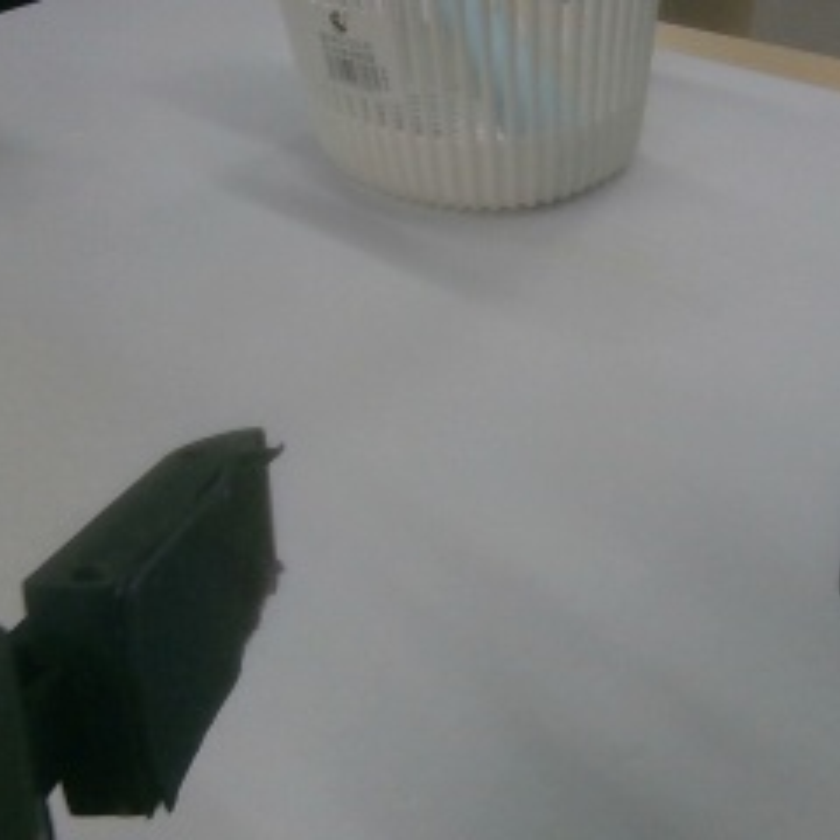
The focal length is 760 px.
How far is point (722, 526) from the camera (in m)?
0.190
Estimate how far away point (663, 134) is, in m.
0.346
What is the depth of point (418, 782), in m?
0.150
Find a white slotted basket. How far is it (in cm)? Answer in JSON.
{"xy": [477, 96], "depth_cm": 26.5}
